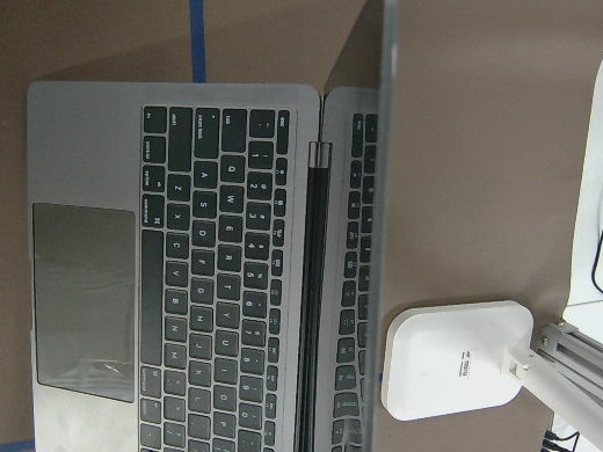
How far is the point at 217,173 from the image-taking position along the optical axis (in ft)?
1.17

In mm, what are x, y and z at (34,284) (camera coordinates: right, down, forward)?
(-200, 44, 411)

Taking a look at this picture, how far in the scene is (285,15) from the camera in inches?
16.74

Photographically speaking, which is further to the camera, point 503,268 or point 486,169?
point 503,268

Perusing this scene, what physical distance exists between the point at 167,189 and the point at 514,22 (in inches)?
13.78

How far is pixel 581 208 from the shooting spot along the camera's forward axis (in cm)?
70.8

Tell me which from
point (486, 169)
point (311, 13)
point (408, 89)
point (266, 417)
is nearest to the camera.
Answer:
point (266, 417)

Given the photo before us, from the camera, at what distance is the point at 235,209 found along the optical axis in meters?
0.35

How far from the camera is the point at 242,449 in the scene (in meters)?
0.37

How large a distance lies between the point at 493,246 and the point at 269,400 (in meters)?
0.30

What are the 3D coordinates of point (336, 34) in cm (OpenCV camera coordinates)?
(2.9, -15.7, 44.2)

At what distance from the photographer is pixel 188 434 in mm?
388

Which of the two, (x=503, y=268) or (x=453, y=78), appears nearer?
(x=453, y=78)

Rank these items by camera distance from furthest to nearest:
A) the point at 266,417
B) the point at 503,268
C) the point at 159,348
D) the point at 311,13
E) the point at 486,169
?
the point at 503,268 → the point at 486,169 → the point at 311,13 → the point at 159,348 → the point at 266,417

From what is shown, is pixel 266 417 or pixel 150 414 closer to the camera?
pixel 266 417

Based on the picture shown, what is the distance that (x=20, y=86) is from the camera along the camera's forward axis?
1.255 feet

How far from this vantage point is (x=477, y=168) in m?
0.52

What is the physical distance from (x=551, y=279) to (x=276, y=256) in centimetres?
37.3

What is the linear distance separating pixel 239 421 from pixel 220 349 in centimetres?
5.2

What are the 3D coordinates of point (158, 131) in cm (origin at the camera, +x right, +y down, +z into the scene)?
(-9.7, -6.4, 37.1)

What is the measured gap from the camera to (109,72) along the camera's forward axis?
39.7 cm

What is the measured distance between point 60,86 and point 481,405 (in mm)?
501

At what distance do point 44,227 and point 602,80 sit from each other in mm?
656
